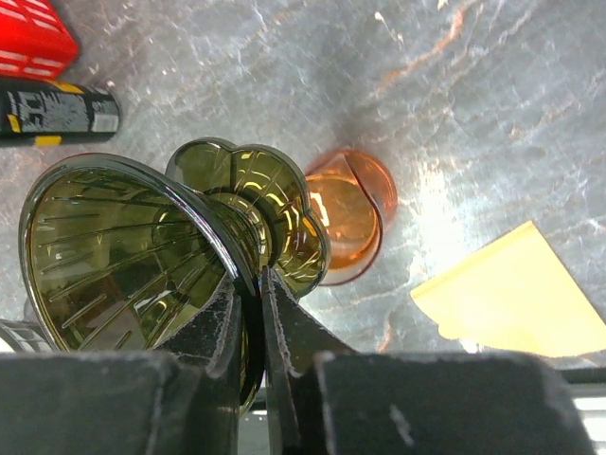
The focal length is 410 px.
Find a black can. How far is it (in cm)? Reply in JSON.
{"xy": [1, 111], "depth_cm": 29.5}
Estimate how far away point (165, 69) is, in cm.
39.9
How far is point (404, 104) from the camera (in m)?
0.340
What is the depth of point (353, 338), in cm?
39.9
